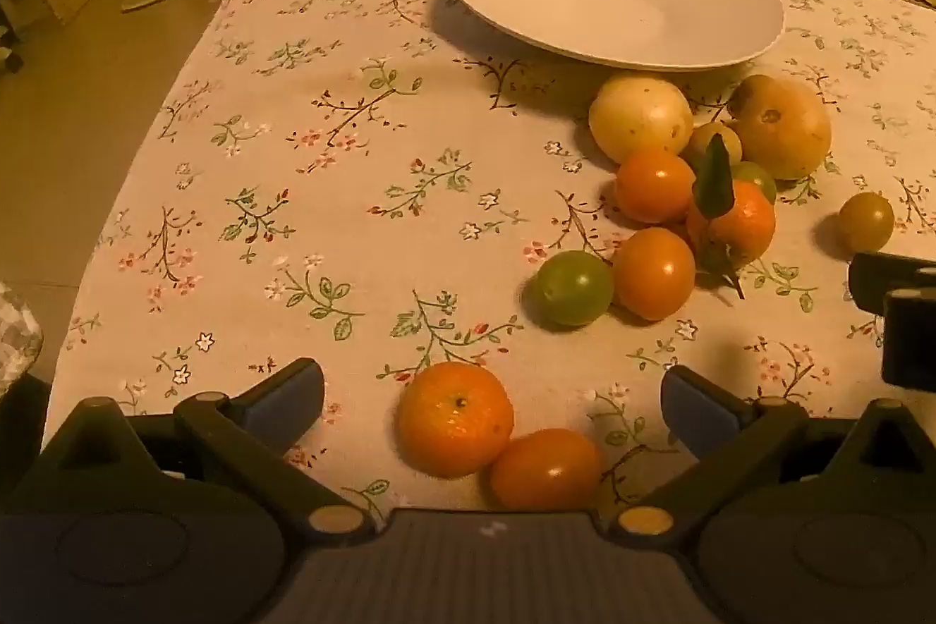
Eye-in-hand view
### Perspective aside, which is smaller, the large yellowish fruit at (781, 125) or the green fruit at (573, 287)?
The green fruit

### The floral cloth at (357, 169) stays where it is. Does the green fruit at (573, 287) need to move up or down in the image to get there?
Up

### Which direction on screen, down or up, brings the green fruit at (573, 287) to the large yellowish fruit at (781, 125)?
Up

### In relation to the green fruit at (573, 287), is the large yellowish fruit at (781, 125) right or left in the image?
Right

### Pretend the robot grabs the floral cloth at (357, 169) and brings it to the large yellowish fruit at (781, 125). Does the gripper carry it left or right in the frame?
Right

